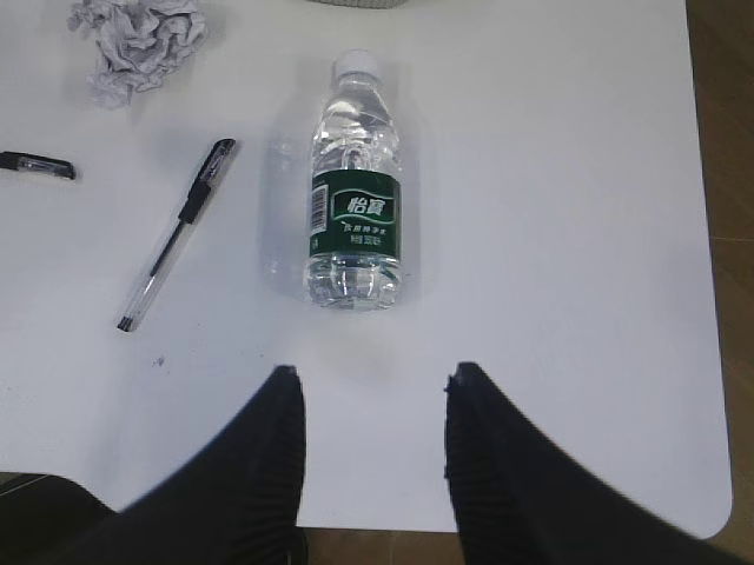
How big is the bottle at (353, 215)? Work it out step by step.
Real size ≈ 17.9 cm
Edges: (352, 308), (356, 51)
Apparent size = √((356 - 352)² + (308 - 51)²) = 257 px
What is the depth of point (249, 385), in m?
0.39
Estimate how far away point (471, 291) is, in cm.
41.3
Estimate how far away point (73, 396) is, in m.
0.37
